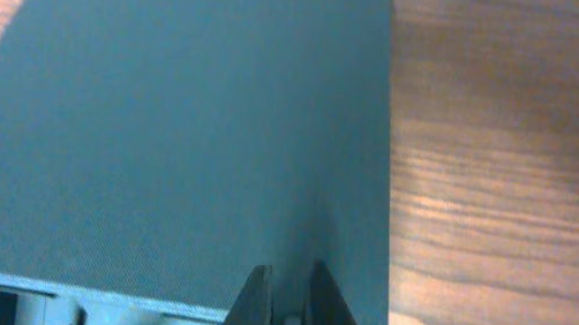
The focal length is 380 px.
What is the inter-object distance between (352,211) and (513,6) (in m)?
0.150

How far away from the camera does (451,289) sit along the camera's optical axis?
206 mm

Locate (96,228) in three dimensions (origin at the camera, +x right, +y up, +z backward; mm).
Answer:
(-76, -26, -142)

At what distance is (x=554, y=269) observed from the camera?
7.99 inches

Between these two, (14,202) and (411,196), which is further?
(411,196)

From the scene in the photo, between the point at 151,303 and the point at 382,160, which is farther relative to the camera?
the point at 382,160

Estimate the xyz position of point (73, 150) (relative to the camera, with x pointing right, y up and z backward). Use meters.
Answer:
(-0.095, 0.005, -0.158)

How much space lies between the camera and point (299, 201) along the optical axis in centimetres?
14.6

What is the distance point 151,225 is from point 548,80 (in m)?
0.209

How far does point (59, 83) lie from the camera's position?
0.566 ft

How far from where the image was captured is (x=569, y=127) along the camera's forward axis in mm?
202

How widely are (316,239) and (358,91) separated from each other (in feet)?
0.231

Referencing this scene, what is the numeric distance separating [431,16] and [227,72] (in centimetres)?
11.5

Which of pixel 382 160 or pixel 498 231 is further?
pixel 498 231

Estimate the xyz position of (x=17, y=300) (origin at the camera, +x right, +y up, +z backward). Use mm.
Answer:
(-162, -83, -213)

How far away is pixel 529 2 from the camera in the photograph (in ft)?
0.661

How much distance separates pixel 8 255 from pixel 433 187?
199mm

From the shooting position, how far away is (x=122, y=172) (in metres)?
0.152

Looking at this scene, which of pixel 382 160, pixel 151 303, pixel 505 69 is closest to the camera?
pixel 151 303

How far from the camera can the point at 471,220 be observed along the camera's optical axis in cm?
20.5

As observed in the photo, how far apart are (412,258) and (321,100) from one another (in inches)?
4.04

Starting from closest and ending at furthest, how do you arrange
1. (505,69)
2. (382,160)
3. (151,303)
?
1. (151,303)
2. (382,160)
3. (505,69)

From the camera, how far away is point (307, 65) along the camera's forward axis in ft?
0.580
